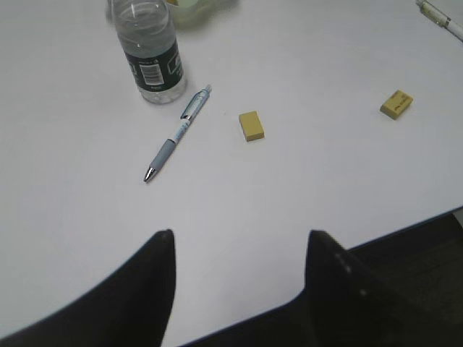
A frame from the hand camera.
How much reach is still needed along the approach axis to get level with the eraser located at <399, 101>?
30.9 cm or so.

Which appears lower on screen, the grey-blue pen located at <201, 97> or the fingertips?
In the frame, the fingertips appear lower than the grey-blue pen located at <201, 97>.

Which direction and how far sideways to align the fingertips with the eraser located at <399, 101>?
18.9 cm right.

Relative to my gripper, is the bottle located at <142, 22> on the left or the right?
Left, no doubt.

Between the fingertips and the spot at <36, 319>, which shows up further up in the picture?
The fingertips are further up in the picture.

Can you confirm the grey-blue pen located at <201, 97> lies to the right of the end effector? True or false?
False

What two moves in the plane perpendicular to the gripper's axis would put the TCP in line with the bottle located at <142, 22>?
You'd move 9.2 cm left and 7.4 cm up.

